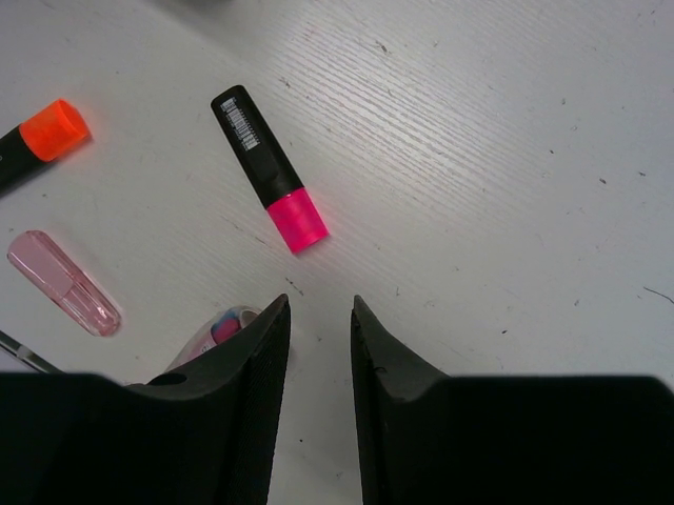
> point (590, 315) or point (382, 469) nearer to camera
Point (382, 469).
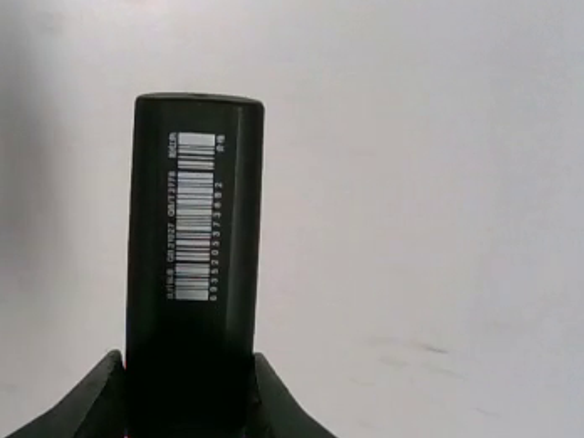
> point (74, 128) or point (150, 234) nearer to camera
Point (150, 234).
